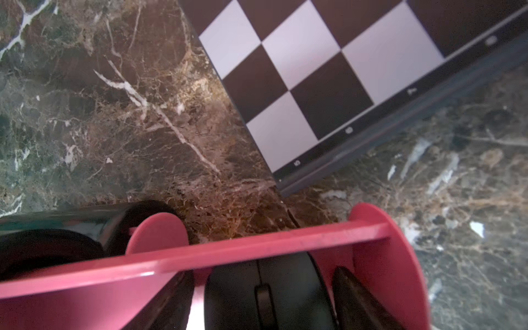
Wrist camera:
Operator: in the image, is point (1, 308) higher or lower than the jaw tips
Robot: Lower.
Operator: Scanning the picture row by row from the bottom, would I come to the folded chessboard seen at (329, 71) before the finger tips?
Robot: No.
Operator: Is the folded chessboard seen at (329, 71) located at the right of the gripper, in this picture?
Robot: Yes.
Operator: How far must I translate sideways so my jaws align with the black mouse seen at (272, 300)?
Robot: 0.4 cm to the right.
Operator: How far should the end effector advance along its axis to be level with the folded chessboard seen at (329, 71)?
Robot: 3.3 cm.
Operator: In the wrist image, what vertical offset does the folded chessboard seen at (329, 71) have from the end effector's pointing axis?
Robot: 8.8 cm up.
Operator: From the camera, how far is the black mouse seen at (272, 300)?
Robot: 7.5 cm.
